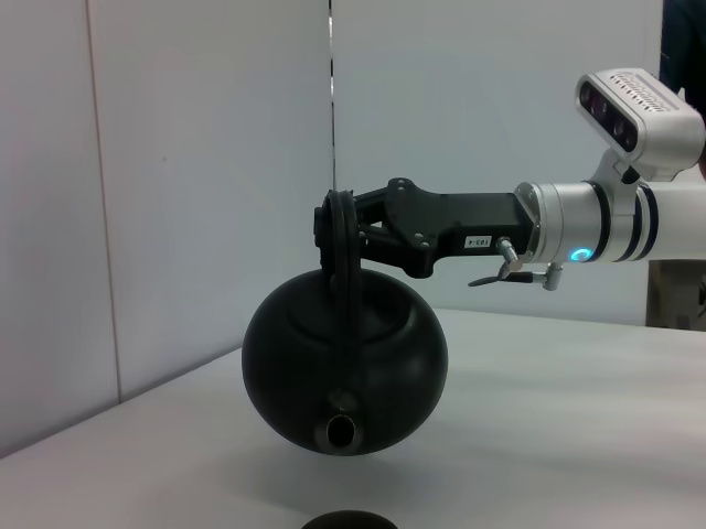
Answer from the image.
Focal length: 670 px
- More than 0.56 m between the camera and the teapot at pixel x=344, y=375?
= no
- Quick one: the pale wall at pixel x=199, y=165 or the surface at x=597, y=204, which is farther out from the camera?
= pale wall at pixel x=199, y=165
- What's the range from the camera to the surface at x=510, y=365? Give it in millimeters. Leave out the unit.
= 676
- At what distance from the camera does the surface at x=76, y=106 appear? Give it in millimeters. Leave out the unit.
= 551
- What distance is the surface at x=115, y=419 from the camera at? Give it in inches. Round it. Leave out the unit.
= 22
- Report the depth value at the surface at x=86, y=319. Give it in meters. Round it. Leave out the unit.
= 0.58
